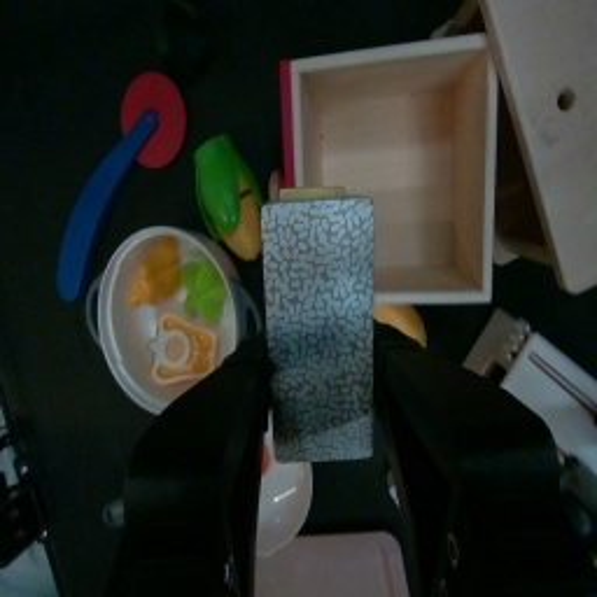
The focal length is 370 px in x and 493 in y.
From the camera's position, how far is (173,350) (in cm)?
32.8

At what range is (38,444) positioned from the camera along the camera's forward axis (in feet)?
1.287

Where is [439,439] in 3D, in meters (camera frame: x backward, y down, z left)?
(-0.080, 0.023, -0.031)

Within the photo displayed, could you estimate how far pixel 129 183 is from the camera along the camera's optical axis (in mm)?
341

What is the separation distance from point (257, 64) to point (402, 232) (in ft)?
0.541

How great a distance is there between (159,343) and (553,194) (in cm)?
30.3

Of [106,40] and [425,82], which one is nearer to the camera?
[425,82]

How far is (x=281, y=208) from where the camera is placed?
0.110 m

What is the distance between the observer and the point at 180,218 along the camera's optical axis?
338 mm

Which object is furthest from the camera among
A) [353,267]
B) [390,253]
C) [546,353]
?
[390,253]

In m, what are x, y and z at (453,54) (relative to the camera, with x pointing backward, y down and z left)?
(-0.214, -0.108, -0.092)

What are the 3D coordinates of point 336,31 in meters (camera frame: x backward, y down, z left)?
(-0.303, -0.168, -0.032)

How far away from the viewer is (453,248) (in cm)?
30.0

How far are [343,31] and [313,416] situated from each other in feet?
0.883

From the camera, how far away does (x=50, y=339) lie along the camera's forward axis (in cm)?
37.6

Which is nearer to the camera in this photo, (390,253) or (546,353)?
(546,353)

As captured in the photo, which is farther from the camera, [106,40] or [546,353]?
[106,40]

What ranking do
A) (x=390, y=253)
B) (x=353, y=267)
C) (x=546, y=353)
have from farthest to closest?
1. (x=390, y=253)
2. (x=546, y=353)
3. (x=353, y=267)

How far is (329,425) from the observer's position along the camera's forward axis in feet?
0.397

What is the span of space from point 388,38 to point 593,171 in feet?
0.564

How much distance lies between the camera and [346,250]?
111 mm

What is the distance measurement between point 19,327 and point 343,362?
0.402 meters

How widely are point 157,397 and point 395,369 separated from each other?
259mm
